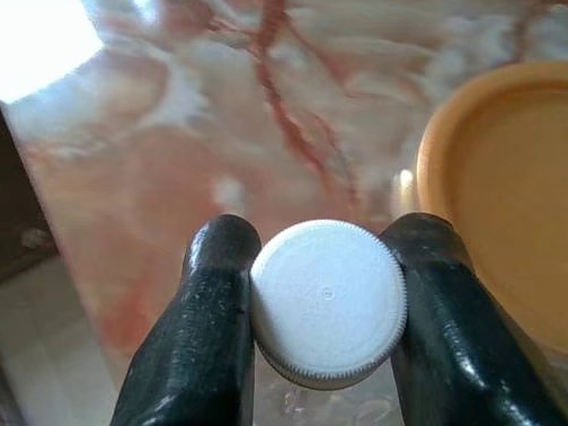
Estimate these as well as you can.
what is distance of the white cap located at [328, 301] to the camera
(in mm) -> 79 millimetres
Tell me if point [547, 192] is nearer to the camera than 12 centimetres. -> no
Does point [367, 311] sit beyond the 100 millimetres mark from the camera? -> no
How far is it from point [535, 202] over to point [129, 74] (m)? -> 0.223 metres
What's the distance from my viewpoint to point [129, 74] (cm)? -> 26.9 centimetres
